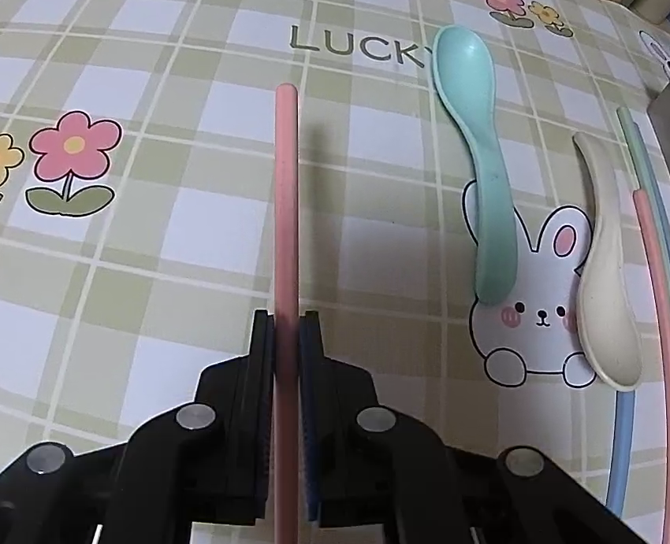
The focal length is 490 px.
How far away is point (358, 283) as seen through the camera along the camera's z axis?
0.182 m

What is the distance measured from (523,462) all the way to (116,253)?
150 millimetres

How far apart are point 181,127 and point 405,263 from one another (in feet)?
0.362

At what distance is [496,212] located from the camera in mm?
187

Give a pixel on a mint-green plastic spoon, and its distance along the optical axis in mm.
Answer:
(477, 157), 199 mm

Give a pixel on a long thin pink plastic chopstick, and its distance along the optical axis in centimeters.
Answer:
(285, 188), 14.9 centimeters

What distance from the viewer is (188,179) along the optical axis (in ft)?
0.606

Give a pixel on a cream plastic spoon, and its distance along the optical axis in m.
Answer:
(611, 275), 0.195 m

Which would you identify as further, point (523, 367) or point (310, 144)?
point (310, 144)

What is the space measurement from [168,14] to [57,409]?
20.6 cm

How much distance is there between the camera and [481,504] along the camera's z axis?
75 millimetres

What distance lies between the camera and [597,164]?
21.8cm

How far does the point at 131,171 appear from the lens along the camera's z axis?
0.180 metres

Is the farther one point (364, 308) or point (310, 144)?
point (310, 144)

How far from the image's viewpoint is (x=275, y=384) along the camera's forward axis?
128 millimetres

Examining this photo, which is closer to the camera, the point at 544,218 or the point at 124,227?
the point at 124,227

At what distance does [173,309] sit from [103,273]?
3.0 centimetres

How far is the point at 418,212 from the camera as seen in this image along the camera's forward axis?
0.201 m

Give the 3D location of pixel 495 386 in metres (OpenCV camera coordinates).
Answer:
(0.061, 0.045, 0.175)

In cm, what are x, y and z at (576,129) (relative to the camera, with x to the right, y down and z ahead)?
(14.4, -7.8, 25.1)
